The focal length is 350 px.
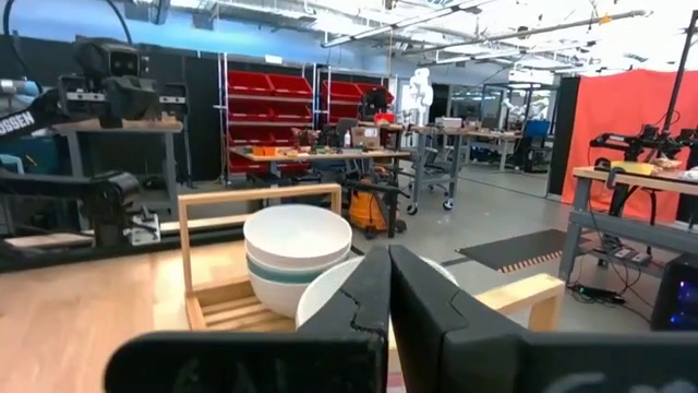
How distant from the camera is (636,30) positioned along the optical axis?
172.56 inches

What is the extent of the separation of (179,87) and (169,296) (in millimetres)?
358

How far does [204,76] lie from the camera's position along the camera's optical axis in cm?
403.5

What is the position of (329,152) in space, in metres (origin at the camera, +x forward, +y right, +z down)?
(3.212, -0.192, -0.416)

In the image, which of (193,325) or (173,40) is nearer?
(193,325)

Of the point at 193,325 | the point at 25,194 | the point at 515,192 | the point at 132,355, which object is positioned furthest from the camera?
the point at 515,192

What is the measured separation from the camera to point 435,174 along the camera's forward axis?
4.21m

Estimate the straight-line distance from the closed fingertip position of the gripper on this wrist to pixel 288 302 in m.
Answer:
0.38

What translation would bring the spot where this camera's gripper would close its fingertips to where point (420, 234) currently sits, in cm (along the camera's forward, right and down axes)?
(300.8, 60.5, 30.2)

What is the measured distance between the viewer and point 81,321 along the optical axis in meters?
0.47

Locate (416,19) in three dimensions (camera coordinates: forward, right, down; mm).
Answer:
(4620, 861, -2364)

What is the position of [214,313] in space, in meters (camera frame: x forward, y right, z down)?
(0.497, -0.195, 0.165)

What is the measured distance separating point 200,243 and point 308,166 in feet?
8.48

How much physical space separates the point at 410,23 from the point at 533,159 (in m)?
2.84

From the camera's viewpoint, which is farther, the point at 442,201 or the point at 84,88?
the point at 442,201

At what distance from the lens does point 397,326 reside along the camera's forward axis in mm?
88

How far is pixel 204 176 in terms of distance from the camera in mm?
4307

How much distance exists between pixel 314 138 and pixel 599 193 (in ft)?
7.84

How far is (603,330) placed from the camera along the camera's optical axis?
6.034 feet

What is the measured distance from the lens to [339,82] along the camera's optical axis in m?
4.54

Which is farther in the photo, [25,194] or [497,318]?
[25,194]

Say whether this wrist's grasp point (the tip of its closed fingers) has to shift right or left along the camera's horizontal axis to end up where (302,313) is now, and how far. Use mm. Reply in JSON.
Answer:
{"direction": "left", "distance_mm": 55}

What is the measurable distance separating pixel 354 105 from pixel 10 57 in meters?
3.39

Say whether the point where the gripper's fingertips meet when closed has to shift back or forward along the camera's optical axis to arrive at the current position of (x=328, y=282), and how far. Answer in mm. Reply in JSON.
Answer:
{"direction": "forward", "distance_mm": 260}

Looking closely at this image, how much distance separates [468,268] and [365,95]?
269.5cm

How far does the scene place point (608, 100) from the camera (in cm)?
369.1

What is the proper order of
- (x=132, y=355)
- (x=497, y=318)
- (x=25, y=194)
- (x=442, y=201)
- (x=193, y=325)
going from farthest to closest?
(x=442, y=201) > (x=25, y=194) > (x=193, y=325) > (x=497, y=318) > (x=132, y=355)
